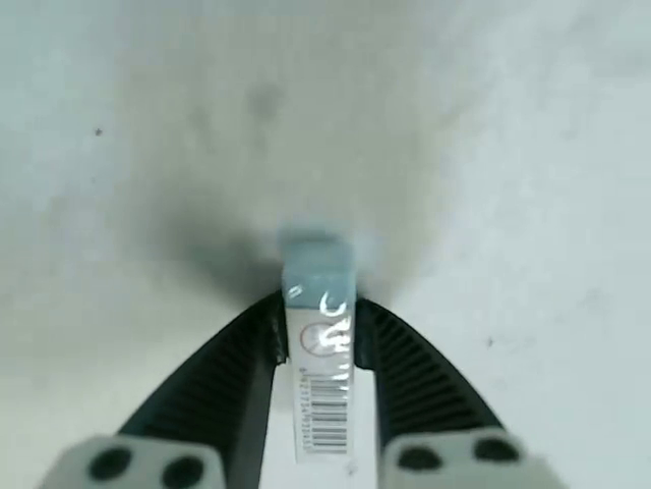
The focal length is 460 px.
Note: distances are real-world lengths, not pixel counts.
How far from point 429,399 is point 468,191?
6.4 centimetres

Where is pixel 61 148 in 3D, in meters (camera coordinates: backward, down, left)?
(-0.116, -0.024, 0.069)

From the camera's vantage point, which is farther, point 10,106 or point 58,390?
point 58,390

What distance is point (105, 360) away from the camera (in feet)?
0.47

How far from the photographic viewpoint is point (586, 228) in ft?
0.47

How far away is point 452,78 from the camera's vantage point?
0.390 ft

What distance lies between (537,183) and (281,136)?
0.246 feet

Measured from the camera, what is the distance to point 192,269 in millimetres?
134

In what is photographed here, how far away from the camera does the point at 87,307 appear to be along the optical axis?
13.6 centimetres

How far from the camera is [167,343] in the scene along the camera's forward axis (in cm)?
14.4

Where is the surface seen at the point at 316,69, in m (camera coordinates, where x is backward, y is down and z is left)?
(-0.115, -0.044, 0.005)

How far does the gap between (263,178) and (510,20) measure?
0.07 meters

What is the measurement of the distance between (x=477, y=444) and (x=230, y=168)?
0.287ft

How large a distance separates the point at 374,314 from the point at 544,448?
113 millimetres

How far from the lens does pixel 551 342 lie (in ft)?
0.53

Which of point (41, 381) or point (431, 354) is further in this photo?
point (41, 381)

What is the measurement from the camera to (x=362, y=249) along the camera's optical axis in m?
0.14

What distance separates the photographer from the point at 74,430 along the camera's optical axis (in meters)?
0.15

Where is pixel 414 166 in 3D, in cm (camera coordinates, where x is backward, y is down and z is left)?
(-12.8, -2.2, -2.2)
